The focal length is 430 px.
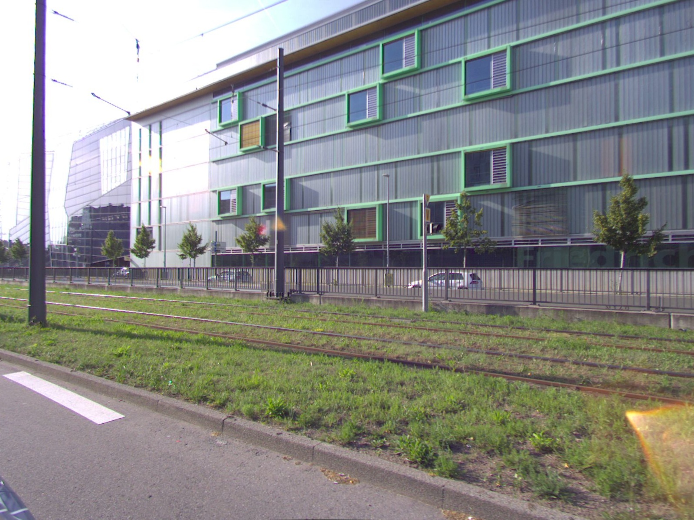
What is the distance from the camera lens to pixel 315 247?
144ft

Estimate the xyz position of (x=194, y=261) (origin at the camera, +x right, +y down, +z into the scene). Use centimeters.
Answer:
(-1978, 24, 5506)

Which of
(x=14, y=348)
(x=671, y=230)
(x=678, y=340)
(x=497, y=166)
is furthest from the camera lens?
(x=497, y=166)

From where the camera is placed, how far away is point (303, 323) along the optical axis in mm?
10648

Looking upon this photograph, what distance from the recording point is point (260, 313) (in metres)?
13.4

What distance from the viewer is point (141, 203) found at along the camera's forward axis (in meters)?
62.0

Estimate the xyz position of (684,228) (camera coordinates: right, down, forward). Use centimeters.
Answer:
(2083, -189, 2779)

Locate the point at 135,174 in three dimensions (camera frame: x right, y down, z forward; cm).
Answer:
(-3168, -1246, 6325)

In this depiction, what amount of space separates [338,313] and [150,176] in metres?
56.8

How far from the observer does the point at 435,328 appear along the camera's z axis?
1000cm

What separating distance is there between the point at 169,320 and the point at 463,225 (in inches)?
948

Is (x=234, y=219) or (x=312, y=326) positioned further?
(x=234, y=219)

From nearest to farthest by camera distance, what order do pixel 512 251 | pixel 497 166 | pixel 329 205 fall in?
pixel 497 166 → pixel 512 251 → pixel 329 205

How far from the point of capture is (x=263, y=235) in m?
48.0

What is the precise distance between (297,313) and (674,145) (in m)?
27.9

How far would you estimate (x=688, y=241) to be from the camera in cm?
2768

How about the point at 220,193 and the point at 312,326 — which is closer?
the point at 312,326

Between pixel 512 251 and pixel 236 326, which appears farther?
pixel 512 251

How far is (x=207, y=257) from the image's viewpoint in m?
53.4

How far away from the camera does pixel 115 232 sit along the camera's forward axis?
66.3 meters

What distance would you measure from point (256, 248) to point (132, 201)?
32.9 metres

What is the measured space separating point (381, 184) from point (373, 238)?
15.9 ft

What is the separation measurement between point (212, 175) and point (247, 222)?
8771 mm
